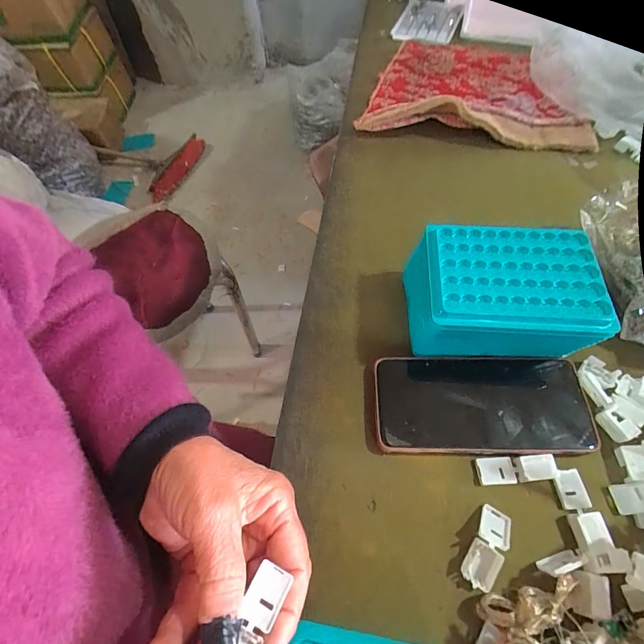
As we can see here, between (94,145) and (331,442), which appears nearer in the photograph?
(331,442)

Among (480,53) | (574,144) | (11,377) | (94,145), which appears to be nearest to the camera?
(11,377)

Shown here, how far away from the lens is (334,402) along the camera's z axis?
31.1 cm

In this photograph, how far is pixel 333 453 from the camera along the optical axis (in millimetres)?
292

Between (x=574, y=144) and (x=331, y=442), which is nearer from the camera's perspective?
(x=331, y=442)

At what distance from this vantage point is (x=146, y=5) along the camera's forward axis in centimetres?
155.1

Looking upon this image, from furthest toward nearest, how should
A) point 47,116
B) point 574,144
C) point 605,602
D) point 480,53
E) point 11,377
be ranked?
point 47,116 → point 480,53 → point 574,144 → point 605,602 → point 11,377

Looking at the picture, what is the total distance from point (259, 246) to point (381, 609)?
3.863 feet

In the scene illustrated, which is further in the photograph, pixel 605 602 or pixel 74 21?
pixel 74 21

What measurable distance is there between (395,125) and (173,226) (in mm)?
447

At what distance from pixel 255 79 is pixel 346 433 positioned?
1938 mm

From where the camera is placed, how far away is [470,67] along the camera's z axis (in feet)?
1.74

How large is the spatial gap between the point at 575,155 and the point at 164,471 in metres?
0.54

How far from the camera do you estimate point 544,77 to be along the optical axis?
475 mm

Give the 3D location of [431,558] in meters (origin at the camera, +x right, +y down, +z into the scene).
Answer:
(0.076, 0.165, 0.260)

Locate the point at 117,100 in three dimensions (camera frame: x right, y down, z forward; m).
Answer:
(-0.869, -0.940, 1.587)

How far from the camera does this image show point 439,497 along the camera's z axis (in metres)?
0.28

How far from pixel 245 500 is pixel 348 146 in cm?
42.6

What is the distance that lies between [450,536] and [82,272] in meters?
0.34

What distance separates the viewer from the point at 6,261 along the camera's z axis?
0.21m

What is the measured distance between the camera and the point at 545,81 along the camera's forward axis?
47.9 centimetres

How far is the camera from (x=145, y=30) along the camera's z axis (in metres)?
1.68

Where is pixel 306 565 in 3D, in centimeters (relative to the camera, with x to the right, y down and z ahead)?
(-0.9, 14.0, 21.5)
